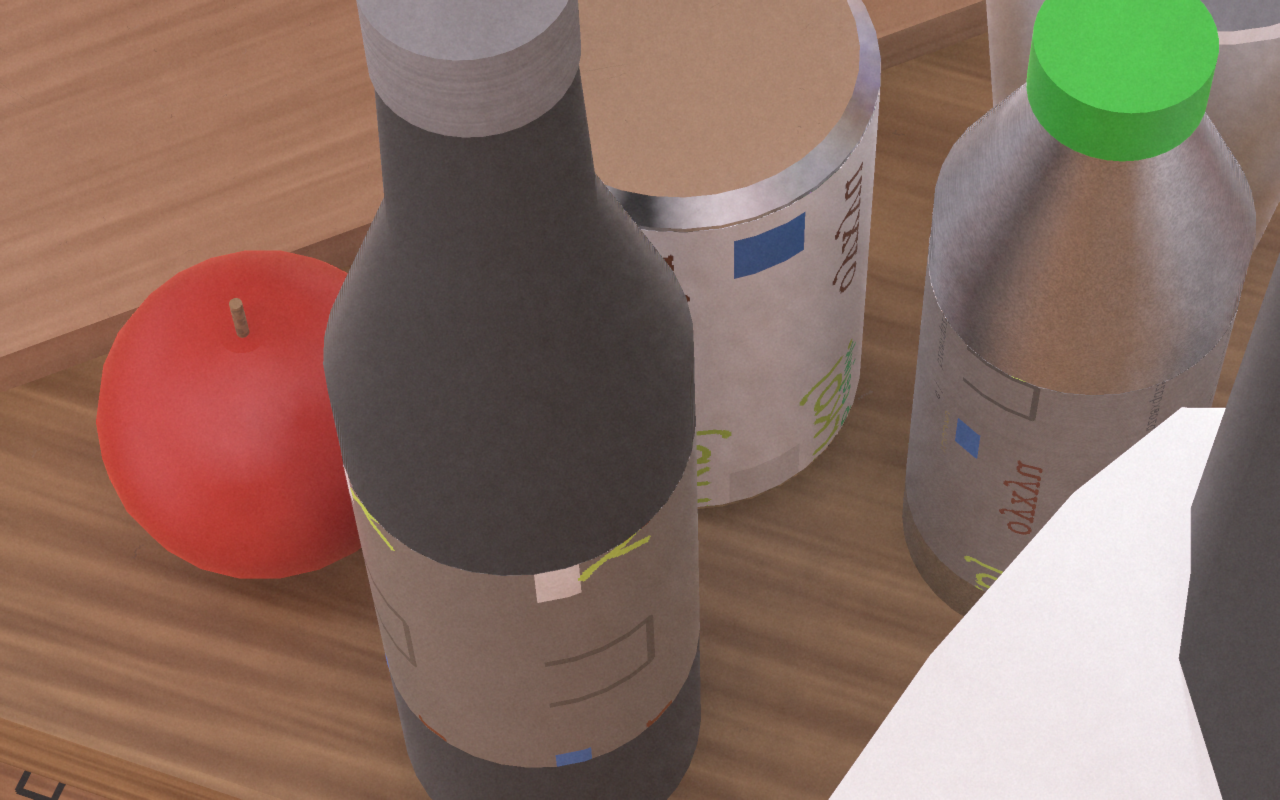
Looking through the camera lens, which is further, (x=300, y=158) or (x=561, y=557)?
(x=300, y=158)

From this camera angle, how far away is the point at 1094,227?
0.49m

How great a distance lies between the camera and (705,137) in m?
0.53

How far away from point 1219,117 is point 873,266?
10.4 centimetres

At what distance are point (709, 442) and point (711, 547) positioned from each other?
3.2 cm

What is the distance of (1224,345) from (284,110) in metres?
0.23

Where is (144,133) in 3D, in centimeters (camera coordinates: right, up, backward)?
(-11.0, 5.9, -65.8)

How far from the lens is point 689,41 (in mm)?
544

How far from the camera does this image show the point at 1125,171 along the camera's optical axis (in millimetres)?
488

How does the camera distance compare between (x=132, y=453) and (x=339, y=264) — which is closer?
(x=132, y=453)

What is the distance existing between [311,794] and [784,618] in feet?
0.34

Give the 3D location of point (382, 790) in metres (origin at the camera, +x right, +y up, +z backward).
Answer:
(-0.051, -0.078, -0.587)

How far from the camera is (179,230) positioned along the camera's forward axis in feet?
2.11

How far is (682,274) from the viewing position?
539 mm

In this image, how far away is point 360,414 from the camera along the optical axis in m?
0.46

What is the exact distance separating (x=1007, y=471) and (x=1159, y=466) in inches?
12.00

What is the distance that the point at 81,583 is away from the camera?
613 millimetres

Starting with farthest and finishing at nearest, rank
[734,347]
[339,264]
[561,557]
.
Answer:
[339,264]
[734,347]
[561,557]

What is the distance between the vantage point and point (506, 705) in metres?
0.52

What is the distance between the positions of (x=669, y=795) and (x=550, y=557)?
12.1cm

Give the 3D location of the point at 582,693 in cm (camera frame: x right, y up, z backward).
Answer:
(-1.0, -5.2, -52.2)

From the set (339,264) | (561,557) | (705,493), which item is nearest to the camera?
(561,557)

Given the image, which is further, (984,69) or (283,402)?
(984,69)
